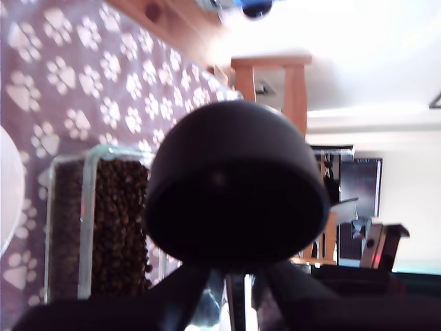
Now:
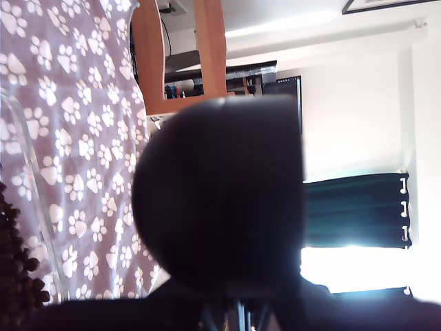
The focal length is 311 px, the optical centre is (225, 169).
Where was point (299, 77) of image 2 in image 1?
[380, 159]
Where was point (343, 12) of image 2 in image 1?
[430, 107]
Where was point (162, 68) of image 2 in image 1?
hidden
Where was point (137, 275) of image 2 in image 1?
hidden
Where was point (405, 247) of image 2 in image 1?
out of view
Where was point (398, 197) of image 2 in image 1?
out of view
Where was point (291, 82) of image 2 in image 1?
[372, 163]
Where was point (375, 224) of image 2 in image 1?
out of view
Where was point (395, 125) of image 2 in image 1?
out of view
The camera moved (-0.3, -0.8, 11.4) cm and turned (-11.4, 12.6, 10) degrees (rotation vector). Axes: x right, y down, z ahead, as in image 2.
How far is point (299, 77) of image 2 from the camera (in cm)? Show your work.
Same point in image 1: (380, 159)
Lens distortion: small
Corrected for the turn = (380, 159) rotated by (11.4, -12.6, -10) degrees = (297, 79)
Shift in x = 297 - 299 = -2 px, too small to triangulate
Estimated depth ~ 297.3 cm
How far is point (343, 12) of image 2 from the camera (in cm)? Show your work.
Same point in image 1: (430, 107)
Lens distortion: small
Corrected for the turn = (430, 107) rotated by (11.4, -12.6, -10) degrees = (335, 21)
Shift in y = 21 - 12 = 9 px, too small to triangulate
Estimated depth ~ 179.8 cm
